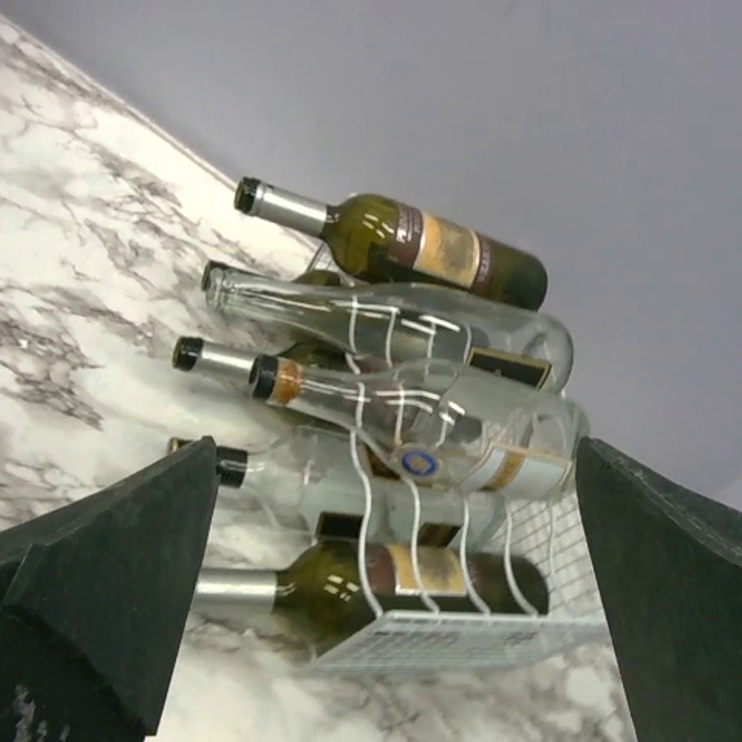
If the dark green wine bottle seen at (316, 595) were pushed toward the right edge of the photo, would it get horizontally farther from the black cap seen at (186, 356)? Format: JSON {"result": "yes"}
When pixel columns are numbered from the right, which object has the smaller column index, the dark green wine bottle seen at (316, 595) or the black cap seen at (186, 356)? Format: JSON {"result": "the dark green wine bottle"}
